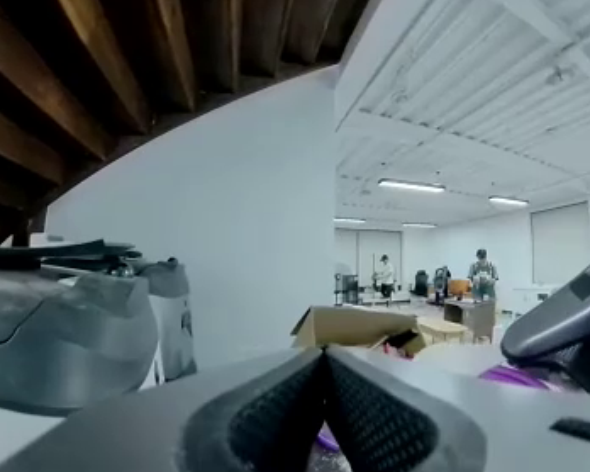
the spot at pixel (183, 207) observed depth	54.2 inches
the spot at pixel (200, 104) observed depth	53.0 inches
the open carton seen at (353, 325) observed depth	41.0 inches
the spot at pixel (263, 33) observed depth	42.9 inches
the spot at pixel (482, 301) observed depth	134.3 inches
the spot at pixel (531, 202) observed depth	148.4 inches
